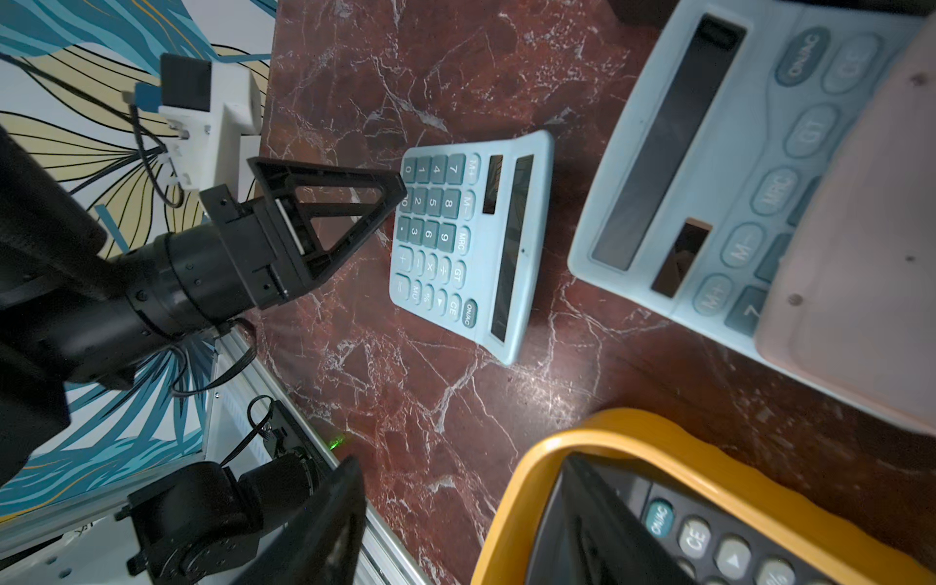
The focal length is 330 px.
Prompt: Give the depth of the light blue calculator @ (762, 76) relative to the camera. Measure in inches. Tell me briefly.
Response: 5.1 in.

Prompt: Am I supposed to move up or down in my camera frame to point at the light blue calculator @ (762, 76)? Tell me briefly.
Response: It has to go up to point at the light blue calculator @ (762, 76).

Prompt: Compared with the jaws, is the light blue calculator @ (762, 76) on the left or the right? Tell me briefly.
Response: Hmm, right.

